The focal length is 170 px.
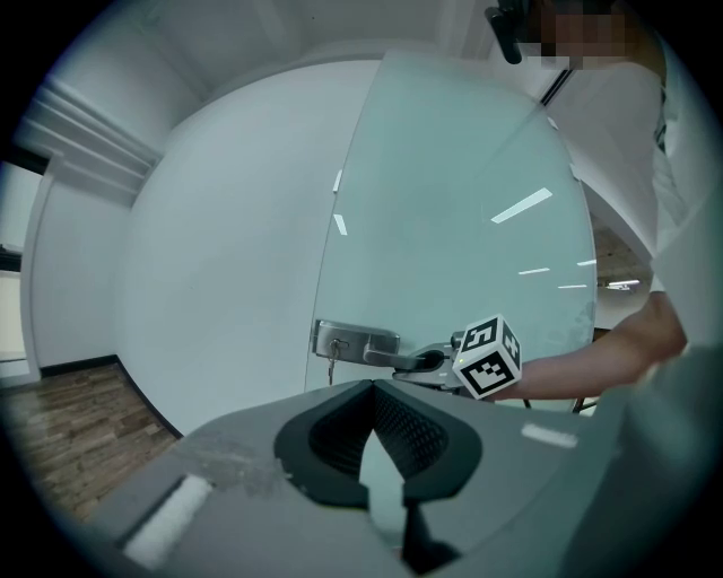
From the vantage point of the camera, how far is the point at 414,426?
0.064 metres

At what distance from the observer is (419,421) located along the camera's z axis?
6.2cm

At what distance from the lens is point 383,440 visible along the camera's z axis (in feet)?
0.268

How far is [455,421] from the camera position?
0.059 m
